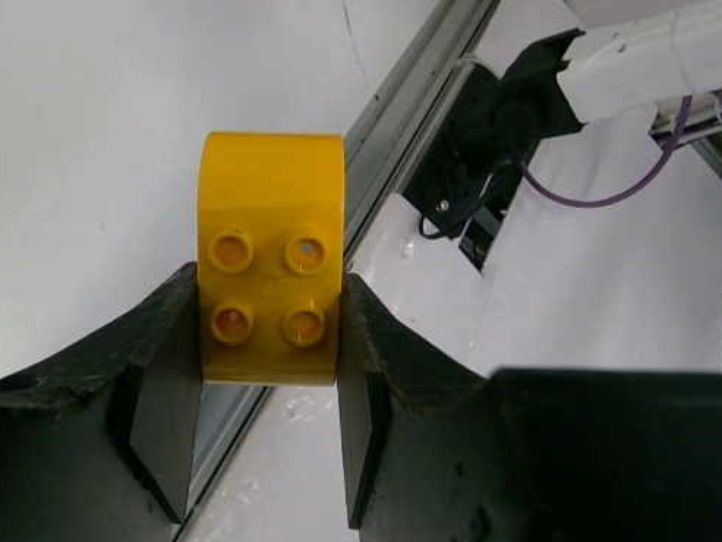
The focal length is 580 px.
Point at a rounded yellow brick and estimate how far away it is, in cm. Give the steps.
Position in the image: (270, 255)
Edges: (198, 257), (341, 260)
Size in the image = sqrt((341 - 198)^2 + (260 - 257)^2) = 143 px
Real size: about 3.2 cm
Distance = focal length * real size / size in the image = 580 * 3.2 / 143 = 13.0 cm
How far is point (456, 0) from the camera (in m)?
0.656
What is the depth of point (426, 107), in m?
0.601
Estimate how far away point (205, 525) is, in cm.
7.0
